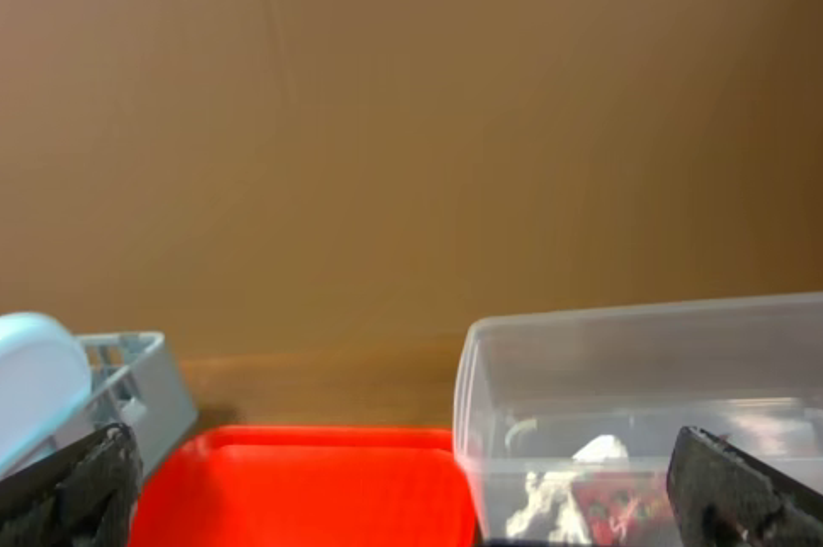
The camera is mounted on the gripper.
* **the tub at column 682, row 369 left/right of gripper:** right
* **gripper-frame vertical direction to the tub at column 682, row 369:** down
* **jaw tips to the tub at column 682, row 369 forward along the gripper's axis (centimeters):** 30.8
